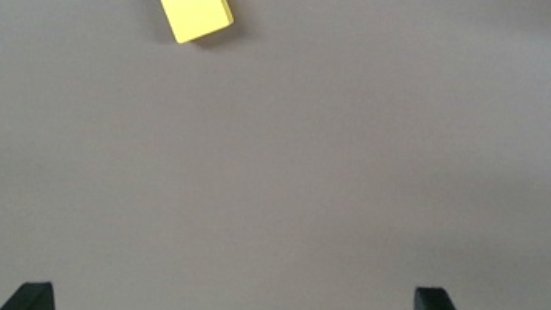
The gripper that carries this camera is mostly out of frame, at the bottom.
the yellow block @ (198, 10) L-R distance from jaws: 2.2 in to the left.
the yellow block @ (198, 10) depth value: 20.9 in.
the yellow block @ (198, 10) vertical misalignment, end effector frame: 3.0 in up.
